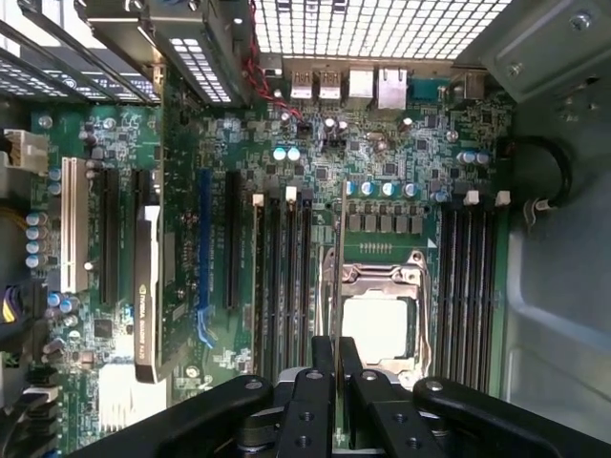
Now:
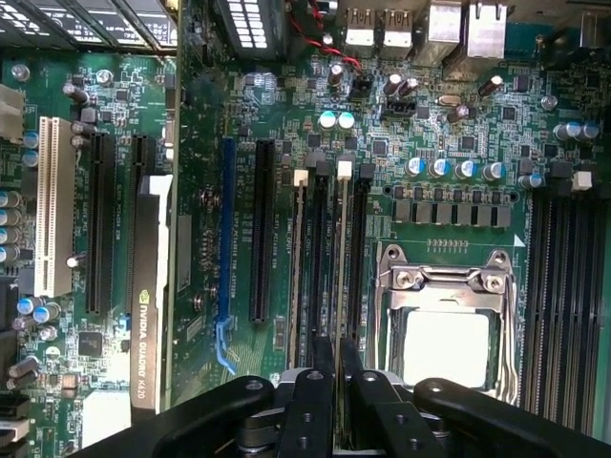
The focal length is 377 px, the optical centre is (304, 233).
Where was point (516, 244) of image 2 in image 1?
[429, 246]
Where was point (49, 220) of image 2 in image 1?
[70, 235]
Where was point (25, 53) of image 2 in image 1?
[48, 107]
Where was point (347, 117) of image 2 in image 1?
[294, 152]
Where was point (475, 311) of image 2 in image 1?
[397, 298]
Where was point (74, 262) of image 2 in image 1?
[90, 266]
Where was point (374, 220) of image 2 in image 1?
[318, 229]
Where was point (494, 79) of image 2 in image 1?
[405, 121]
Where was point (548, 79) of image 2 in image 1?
[452, 117]
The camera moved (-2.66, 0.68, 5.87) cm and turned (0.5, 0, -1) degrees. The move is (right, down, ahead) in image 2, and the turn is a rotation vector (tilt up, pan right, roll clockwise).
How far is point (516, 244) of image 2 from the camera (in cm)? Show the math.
In image 1: (429, 246)
Lens distortion: small
Without the rotation = (429, 246) rotated by (-0.5, 0, 1) degrees = (429, 251)
Shift in x = 429 - 516 = -87 px
Pixels from centre = 429 - 304 = 125 px
Depth = (focal length × move right - pixels from centre × move ahead) / shift = (377 × (-2.66) - 125 × 5.87) / (-87) = (-1002.82 - 733.75) / (-87) = -1736.57 / (-87) = 20.0 cm
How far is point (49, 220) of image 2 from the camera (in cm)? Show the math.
In image 1: (70, 235)
Lens distortion: small
Without the rotation = (70, 235) rotated by (-0.5, 0, 1) degrees = (70, 234)
Shift in x = 70 - 49 = 21 px
Pixels from centre = 70 - 304 = -234 px
Depth = (focal length × move right - pixels from centre × move ahead) / shift = (377 × (-2.66) - (-234) × 5.87) / 21 = (-1002.82 - (-1373.58)) / 21 = 370.76 / 21 = 17.7 cm
